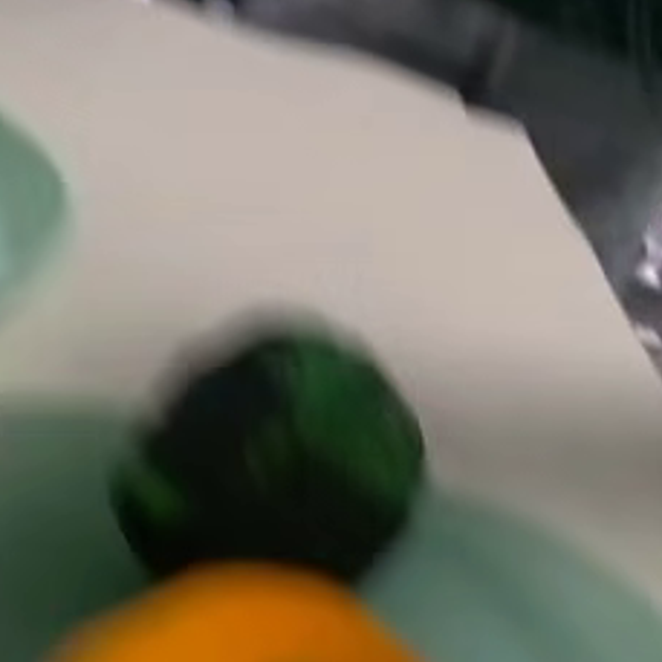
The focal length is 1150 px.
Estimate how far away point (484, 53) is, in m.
0.876
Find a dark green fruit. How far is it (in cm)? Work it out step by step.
Pixel: (284, 449)
Edges: (132, 449), (424, 458)
Span in pixels = sqrt((424 - 132)**2 + (458 - 449)**2) = 292 px
Actual span ~ 5.7 cm
Distance from the camera = focal length * actual span / span in pixels = 1150 * 5.7 / 292 = 22.4 cm
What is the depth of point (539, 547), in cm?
29.1
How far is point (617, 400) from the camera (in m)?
0.402
